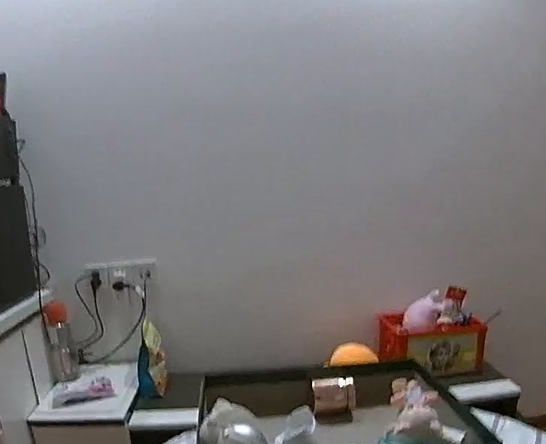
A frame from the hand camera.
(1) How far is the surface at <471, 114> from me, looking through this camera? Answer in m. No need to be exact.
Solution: 1.5 m
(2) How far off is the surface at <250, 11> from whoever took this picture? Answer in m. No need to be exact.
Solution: 1.4 m
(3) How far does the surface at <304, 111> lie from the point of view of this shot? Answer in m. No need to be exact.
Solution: 1.5 m
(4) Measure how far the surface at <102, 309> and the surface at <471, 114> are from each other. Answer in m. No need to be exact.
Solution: 1.4 m
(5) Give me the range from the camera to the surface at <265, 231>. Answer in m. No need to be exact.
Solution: 1.5 m
